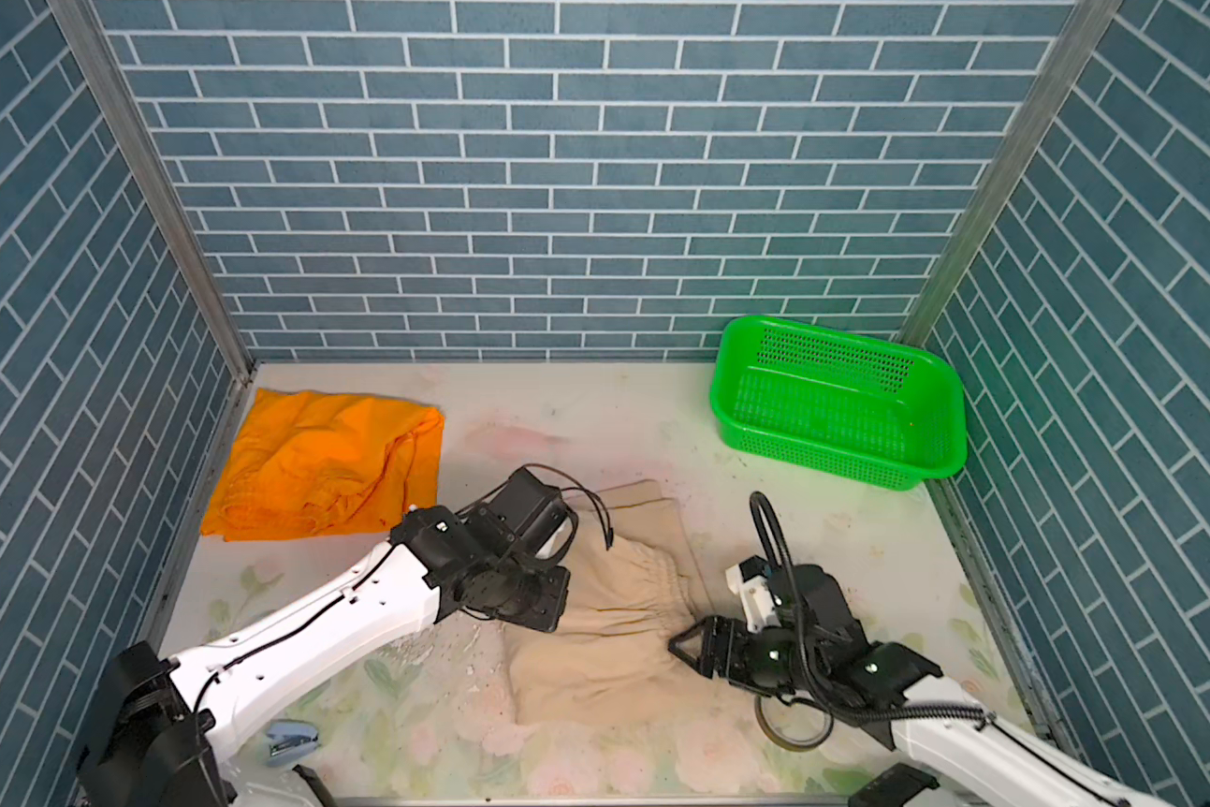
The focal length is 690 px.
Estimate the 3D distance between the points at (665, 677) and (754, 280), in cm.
66.0
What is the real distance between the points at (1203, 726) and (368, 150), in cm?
118.2
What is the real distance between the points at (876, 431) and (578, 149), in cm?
66.6
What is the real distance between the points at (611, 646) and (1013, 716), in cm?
50.7
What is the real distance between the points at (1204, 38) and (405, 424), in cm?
105.5
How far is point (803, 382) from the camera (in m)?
1.22
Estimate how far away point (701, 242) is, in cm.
109.3
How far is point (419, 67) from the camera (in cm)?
89.2
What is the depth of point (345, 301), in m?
1.19
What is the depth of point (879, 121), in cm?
94.7
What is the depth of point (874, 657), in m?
0.63
